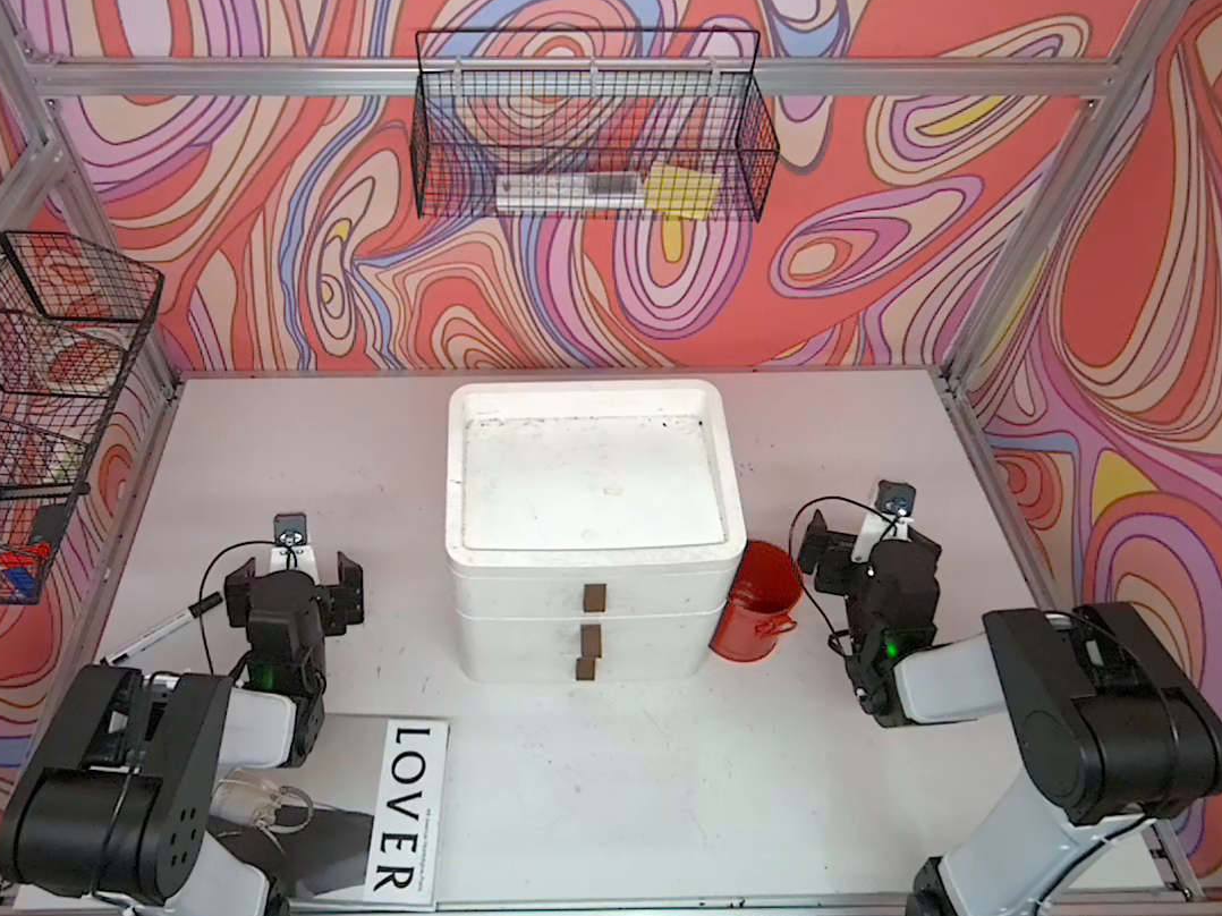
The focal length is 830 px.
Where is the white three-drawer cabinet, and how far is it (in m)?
(594, 529), 0.769 m
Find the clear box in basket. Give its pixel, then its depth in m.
(577, 191), 0.828 m
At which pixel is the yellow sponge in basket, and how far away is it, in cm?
(678, 189), 92.6 cm
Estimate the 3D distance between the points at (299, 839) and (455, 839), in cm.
15.0
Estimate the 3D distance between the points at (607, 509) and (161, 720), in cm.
42.0
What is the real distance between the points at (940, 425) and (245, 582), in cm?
95.5
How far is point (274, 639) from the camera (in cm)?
71.9
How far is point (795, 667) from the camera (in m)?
0.961
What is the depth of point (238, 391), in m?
1.250
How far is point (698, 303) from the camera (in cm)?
118.5
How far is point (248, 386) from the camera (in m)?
1.235
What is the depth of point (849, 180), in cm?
103.9
